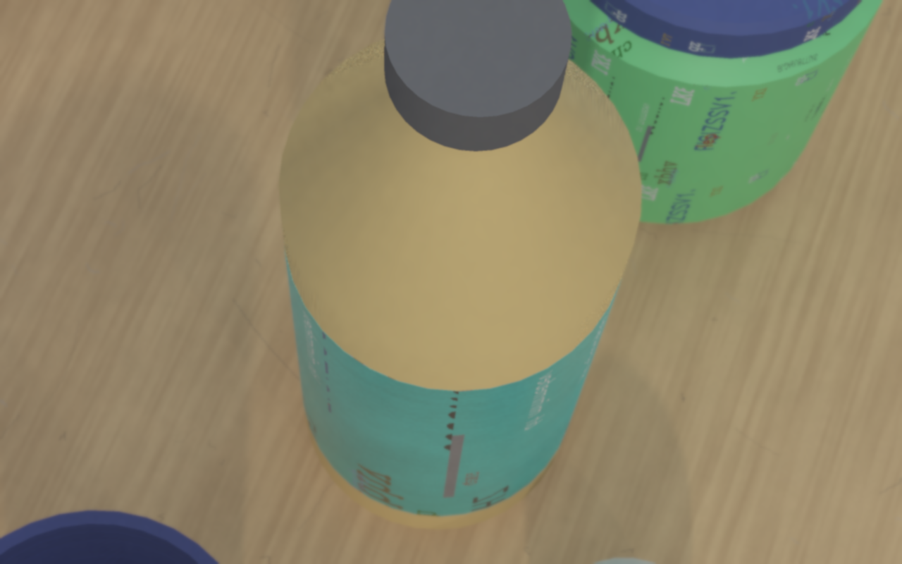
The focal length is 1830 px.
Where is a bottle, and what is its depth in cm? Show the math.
Pixel: (453, 254)
Edge pixels: (286, 264), (626, 264)
Apparent size = 626 - 286 = 340 px
True size ~ 6.5 cm
Depth = focal length * true size / apparent size = 1830 * 6.5 / 340 = 35.0 cm
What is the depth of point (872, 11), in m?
0.427
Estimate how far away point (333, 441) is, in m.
0.434
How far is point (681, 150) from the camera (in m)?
0.452
